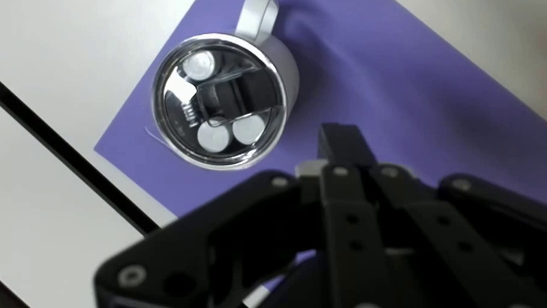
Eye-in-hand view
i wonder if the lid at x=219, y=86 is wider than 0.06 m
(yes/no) yes
